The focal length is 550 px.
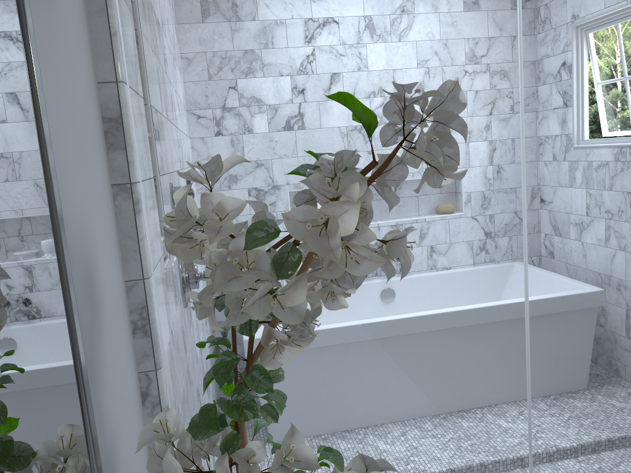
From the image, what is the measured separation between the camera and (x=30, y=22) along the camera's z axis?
0.46 m

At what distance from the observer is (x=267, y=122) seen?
18.4 feet

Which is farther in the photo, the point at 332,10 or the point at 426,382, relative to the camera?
the point at 332,10

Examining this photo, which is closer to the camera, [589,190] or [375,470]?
[375,470]

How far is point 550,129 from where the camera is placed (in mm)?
4993

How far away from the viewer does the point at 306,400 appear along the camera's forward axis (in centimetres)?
413

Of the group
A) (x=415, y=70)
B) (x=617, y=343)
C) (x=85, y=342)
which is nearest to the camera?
(x=85, y=342)

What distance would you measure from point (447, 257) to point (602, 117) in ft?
5.84

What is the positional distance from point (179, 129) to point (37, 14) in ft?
14.9

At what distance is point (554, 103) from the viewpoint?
16.5ft

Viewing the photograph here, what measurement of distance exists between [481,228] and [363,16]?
2.52 meters

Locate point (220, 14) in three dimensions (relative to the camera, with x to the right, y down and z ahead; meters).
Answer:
(-1.01, -2.37, 5.82)

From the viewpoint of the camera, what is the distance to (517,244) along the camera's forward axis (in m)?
4.83

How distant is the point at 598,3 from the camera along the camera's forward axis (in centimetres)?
481

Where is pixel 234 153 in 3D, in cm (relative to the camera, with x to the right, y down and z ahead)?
(-83, -86, 561)

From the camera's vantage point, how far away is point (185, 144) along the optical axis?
17.1 ft

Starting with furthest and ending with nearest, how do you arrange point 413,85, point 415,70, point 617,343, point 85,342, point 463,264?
point 415,70
point 463,264
point 617,343
point 85,342
point 413,85

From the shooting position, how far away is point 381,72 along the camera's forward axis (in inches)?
217

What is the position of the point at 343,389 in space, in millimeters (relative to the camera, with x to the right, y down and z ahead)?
(208, 1138, 4061)

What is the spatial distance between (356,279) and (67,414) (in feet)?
0.99

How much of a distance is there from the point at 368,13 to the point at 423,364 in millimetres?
3658

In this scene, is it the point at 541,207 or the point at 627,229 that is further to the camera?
the point at 541,207

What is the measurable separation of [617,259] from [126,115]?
4.09 metres
